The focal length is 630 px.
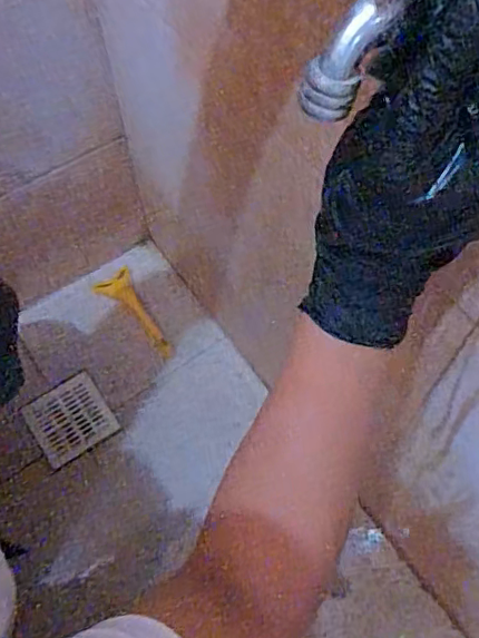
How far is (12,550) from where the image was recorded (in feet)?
2.400

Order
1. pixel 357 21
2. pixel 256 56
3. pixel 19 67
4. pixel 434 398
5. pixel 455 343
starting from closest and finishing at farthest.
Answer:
pixel 357 21
pixel 455 343
pixel 434 398
pixel 19 67
pixel 256 56

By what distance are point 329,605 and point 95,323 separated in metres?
0.473

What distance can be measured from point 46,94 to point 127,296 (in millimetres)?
312

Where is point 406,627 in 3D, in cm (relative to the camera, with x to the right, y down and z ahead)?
(19.1, 35.3, 71.8)

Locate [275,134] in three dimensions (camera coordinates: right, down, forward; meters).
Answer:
(0.046, -0.237, 0.799)

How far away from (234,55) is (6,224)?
0.330m

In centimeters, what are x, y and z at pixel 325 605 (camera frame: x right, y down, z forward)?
(10.0, 33.2, 73.2)

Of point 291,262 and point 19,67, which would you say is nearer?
point 19,67

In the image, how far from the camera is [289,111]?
77.5 centimetres

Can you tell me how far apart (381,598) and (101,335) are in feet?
1.607

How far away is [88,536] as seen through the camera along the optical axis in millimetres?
742

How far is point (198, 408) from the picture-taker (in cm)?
82.4

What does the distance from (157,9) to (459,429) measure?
49.3 centimetres

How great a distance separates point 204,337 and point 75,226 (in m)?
0.224

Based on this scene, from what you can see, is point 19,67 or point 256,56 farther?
point 256,56

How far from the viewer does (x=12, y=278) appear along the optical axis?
2.589 ft

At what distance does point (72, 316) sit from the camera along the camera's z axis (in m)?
0.886

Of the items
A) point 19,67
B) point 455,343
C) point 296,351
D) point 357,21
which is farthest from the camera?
point 296,351

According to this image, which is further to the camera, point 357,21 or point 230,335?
point 230,335

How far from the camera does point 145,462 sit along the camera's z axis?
2.603 ft

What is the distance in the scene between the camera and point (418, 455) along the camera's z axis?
55.7cm

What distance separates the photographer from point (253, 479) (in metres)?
0.767
